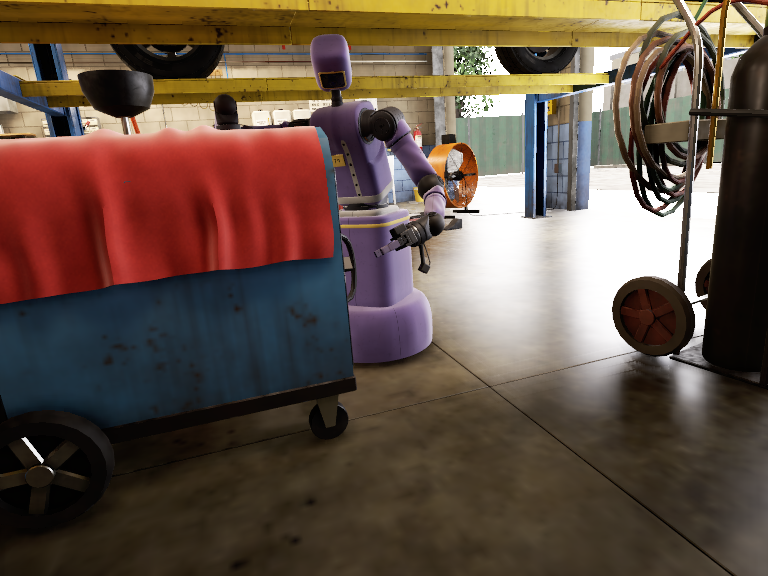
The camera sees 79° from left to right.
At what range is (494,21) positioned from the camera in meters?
2.196

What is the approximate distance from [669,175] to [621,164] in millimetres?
18743

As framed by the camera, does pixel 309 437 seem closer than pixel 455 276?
Yes

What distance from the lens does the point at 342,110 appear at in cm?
144.8

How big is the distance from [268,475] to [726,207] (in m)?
1.426

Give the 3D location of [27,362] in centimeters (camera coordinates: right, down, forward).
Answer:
(-71.3, 14.9, 93.0)

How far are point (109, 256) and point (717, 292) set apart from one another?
1.598 metres

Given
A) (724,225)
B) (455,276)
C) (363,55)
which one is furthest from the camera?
(363,55)

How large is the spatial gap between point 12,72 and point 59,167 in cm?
801.3

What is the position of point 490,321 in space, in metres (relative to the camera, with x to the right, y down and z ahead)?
(0.456, 0.144, 1.993)

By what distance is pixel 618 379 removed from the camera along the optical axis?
4.613ft

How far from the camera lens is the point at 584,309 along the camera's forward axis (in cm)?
205.5

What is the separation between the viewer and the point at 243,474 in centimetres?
108.9

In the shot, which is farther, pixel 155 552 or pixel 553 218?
pixel 553 218

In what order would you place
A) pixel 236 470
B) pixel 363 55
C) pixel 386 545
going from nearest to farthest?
pixel 386 545 < pixel 236 470 < pixel 363 55

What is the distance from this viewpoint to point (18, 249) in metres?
0.876

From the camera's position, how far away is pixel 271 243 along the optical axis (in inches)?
40.20

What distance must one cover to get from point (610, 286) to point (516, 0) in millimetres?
1401

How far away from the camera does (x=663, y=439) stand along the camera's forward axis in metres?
1.102

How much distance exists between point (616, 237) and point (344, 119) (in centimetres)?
299.1

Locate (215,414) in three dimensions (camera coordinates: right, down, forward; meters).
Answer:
(-0.388, 0.291, 1.071)

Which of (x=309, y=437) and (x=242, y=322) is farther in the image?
(x=309, y=437)

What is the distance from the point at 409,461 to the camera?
1091 mm
